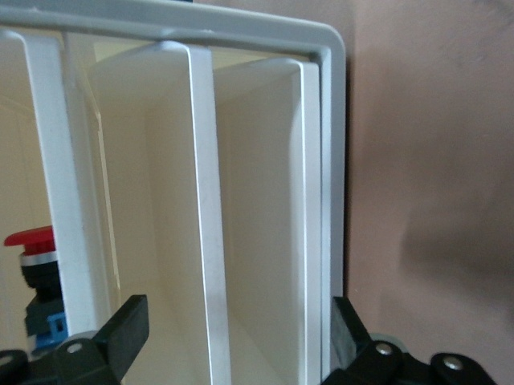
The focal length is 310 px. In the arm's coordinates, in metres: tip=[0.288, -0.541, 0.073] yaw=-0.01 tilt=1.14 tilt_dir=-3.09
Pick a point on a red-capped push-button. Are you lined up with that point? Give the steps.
Red-capped push-button: at (33, 269)
Going straight down, the gripper lands at: (358, 283)
Offset right in the picture ≈ -0.045 m
Offset up in the picture ≈ 0.026 m
Picture right, in the arm's axes = (cos(yaw), sin(yaw)) = (cos(-0.01), sin(-0.01)) = (1.000, -0.010)
Picture up, in the arm's axes = (-sin(yaw), cos(yaw)) = (0.010, 1.000)
Move = offset right * picture right + offset up * picture up = -0.045 * (1.000, -0.010) + 0.026 * (0.010, 1.000) = (-0.045, 0.026) m
New position = tip + move = (0.288, -0.541) + (-0.045, 0.026) = (0.243, -0.515) m
Length of the move = sqrt((-0.045)^2 + 0.026^2) = 0.052 m
Lined up (within 0.02 m)? 0.052 >= 0.02, so no
